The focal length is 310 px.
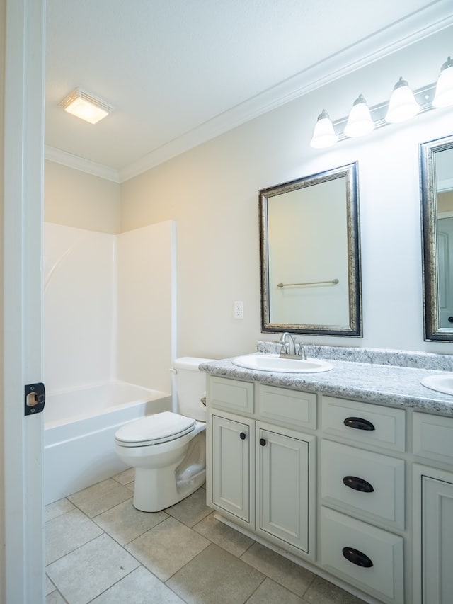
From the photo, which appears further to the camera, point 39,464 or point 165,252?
point 165,252

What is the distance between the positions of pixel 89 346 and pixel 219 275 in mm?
1497

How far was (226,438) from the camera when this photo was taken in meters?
1.55

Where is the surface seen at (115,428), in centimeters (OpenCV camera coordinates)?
(-79, 90, 224)

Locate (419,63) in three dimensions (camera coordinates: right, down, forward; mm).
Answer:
(911, -1126, 1486)

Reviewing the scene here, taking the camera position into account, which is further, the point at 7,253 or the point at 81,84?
the point at 81,84

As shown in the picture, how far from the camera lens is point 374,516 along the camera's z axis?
1100 mm

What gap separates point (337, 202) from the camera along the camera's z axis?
68.0 inches

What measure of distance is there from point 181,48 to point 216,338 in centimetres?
174

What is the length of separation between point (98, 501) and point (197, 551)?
754mm

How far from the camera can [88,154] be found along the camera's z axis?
278cm

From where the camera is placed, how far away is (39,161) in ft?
2.56

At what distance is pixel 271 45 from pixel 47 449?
8.50 feet

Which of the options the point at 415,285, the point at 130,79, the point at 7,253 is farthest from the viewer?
the point at 130,79

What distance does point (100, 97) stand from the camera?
2.03 meters

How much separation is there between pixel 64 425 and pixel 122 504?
1.96 feet

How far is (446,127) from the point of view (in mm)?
1402

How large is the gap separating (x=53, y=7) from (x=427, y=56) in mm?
1734

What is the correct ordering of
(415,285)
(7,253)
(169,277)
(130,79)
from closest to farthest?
(7,253), (415,285), (130,79), (169,277)

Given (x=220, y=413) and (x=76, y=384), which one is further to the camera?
(x=76, y=384)

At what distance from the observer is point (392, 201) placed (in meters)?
1.55

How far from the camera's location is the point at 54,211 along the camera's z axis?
277 cm

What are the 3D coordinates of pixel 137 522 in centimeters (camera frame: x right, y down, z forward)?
(-47, 118, 168)
